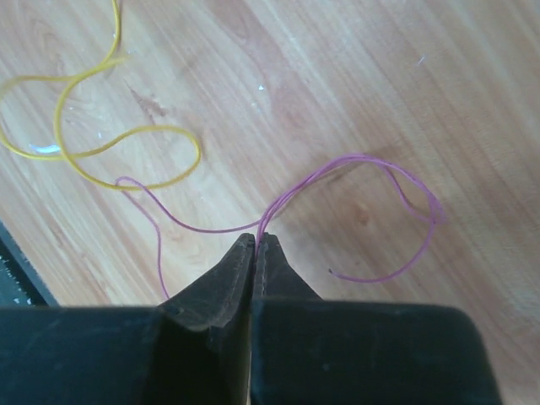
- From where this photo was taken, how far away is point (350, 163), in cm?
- Approximately 13.7 centimetres.
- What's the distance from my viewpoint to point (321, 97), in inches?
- Approximately 5.3 inches.
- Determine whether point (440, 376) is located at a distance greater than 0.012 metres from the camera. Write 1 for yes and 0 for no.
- 1
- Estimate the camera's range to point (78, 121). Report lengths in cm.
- Approximately 20.4 centimetres.
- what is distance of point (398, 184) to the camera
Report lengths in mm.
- Approximately 131 millimetres.
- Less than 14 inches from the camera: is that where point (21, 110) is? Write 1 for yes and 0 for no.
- 1
